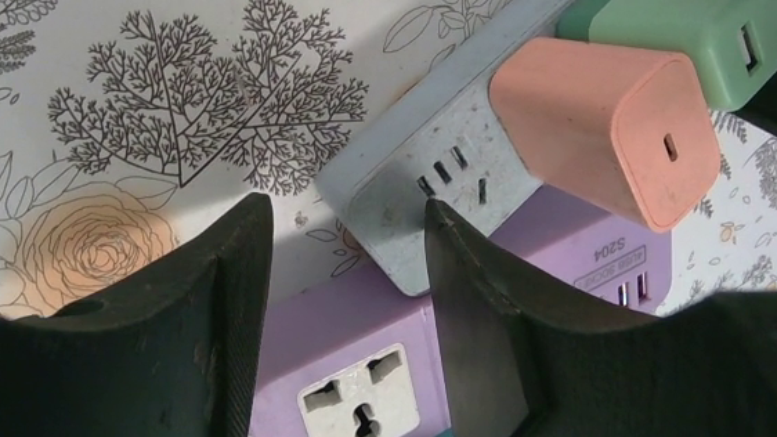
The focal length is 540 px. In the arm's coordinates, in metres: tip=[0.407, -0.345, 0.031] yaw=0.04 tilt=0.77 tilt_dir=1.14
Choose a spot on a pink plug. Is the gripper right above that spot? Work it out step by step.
Pink plug: at (603, 132)
Going straight down, the gripper lands at: (346, 207)
Offset right in the picture ≈ 0.040 m
Offset up in the picture ≈ 0.026 m
Picture right, in the arm's axes = (cos(yaw), sin(yaw)) = (cos(0.04), sin(0.04)) = (0.999, 0.040)
Picture up, in the arm's axes = (-sin(yaw), cos(yaw)) = (-0.040, 0.999)
Move = offset right × picture right + offset up × picture up = 0.040 × (0.999, 0.040) + 0.026 × (-0.040, 0.999) = (0.039, 0.028) m
New position = tip + move = (0.407, -0.345) + (0.039, 0.028) = (0.446, -0.317) m
Distance to move = √(0.039² + 0.028²) = 0.048 m
Lined up (within 0.02 m)? 0.048 ≥ 0.02, so no
